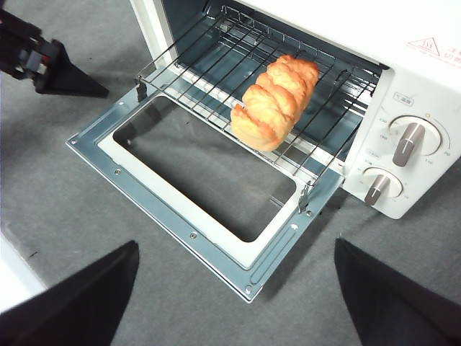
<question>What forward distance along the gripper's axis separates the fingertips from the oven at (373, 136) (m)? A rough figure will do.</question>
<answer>around 0.16 meters</answer>
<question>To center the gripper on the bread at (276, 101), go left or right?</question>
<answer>right</answer>
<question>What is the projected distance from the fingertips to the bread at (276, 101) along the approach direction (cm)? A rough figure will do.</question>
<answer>around 21 centimeters</answer>
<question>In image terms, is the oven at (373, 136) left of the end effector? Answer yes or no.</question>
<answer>no</answer>
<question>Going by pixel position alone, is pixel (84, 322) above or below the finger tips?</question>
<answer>below</answer>
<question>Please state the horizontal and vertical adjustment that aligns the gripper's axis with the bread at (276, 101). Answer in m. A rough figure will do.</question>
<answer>0.04 meters to the right, then 0.02 meters up</answer>
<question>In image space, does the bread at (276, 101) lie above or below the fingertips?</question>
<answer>above</answer>
